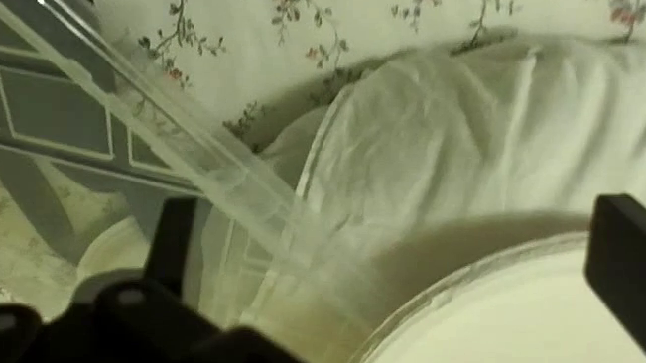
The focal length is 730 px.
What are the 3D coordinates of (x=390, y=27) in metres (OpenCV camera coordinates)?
(0.053, -0.123, 0.580)

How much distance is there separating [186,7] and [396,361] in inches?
12.40

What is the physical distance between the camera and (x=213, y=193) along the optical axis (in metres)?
0.370

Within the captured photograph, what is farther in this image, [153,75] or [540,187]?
[540,187]

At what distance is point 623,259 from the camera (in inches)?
6.04

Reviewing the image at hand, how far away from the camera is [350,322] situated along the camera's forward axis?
1.559 feet

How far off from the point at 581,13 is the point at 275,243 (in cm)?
33.0

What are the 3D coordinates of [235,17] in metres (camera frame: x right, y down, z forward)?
(-0.070, -0.132, 0.573)

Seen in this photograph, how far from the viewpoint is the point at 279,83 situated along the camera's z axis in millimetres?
605

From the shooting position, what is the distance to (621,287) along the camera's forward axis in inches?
6.10

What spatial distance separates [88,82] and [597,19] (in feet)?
1.369

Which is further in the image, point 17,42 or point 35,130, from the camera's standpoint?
point 35,130

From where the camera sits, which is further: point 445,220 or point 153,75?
point 445,220

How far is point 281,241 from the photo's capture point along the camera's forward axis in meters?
0.407

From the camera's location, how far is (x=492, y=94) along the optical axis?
1.584 feet

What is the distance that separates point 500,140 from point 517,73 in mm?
58

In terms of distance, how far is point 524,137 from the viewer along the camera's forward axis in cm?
45.6

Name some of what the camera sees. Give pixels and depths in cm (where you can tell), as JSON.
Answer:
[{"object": "wrinkled pillow", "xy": [576, 137], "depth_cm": 45.4}, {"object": "top plate", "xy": [505, 331]}]
